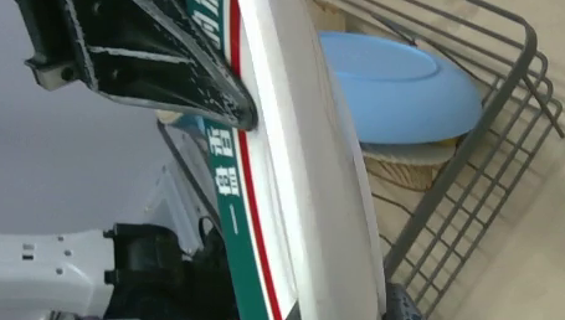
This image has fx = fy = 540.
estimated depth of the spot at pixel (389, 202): 47.4 centimetres
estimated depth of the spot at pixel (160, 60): 23.4 centimetres
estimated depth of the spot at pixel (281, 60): 8.6 centimetres
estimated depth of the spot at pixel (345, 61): 36.3 centimetres
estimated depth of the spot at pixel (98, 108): 76.9 centimetres
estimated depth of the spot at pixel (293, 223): 7.9 centimetres
